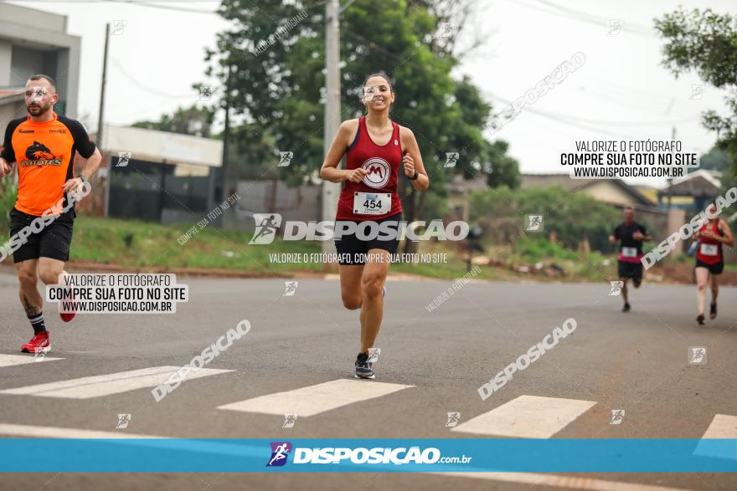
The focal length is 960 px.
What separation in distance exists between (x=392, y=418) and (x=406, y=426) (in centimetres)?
20

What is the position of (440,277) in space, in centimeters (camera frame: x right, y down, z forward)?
(227, 100, 3011)

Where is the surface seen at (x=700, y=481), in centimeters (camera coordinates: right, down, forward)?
(158, 113, 458)

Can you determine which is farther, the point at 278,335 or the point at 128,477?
the point at 278,335

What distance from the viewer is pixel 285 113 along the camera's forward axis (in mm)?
33594

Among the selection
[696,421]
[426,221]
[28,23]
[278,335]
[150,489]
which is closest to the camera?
[150,489]

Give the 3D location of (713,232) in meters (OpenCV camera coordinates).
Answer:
(5.43, -0.20, 15.11)

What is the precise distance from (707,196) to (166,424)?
73300 millimetres

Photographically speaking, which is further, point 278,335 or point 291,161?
point 291,161

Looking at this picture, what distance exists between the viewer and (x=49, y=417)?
16.7ft

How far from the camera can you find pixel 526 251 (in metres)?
41.6

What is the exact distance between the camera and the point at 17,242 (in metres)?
7.73

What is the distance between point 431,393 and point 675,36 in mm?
12110

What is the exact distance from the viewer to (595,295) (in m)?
23.6

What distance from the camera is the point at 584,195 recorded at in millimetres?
48656

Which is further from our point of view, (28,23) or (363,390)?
(28,23)

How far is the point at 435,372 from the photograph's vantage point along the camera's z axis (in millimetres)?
7977

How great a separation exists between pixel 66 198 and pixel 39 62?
2265cm

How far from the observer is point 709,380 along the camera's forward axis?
27.9 ft

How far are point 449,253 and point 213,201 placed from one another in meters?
9.52

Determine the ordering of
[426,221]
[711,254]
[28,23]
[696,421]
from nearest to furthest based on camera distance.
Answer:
[696,421]
[711,254]
[28,23]
[426,221]

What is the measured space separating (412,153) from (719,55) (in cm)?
1033

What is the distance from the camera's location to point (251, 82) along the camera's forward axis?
36.1 meters
